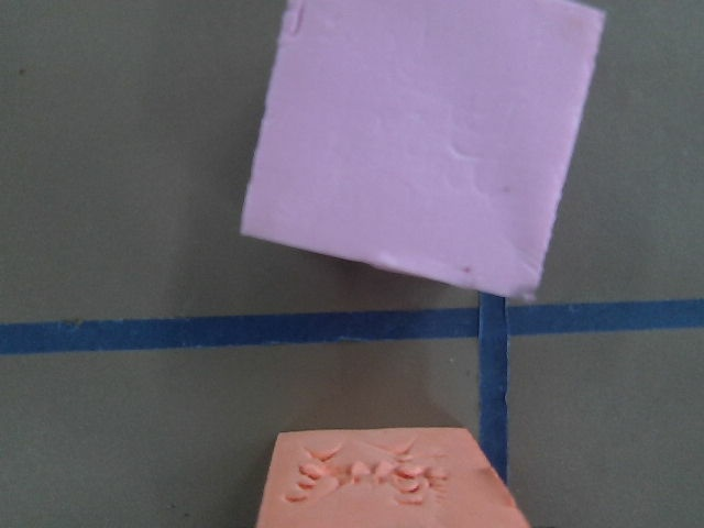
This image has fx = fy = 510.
pixel (374, 208) distance from lens - 10.2 cm
pixel (224, 45) distance from lens - 15.4 cm
pixel (15, 296) distance from lens - 15.7 cm
pixel (506, 84) distance from lens - 10.1 cm
pixel (411, 389) distance from lens - 16.7 cm
